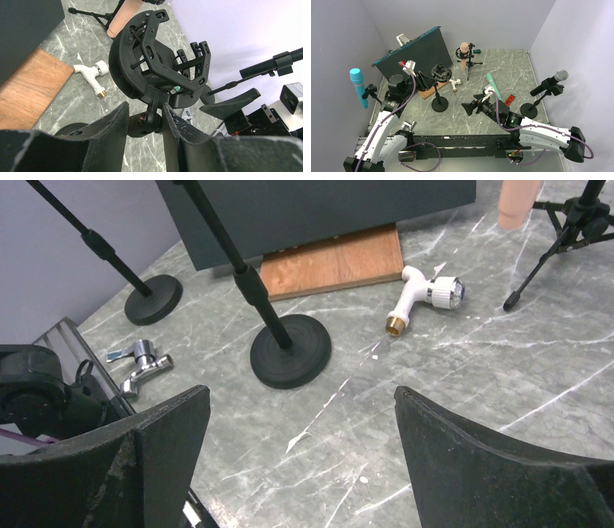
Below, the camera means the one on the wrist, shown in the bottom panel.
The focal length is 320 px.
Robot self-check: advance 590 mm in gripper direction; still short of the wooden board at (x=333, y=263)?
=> no
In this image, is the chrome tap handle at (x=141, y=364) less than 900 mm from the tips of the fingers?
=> yes
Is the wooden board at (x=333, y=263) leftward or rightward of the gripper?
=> It's right for the wooden board at (x=333, y=263).
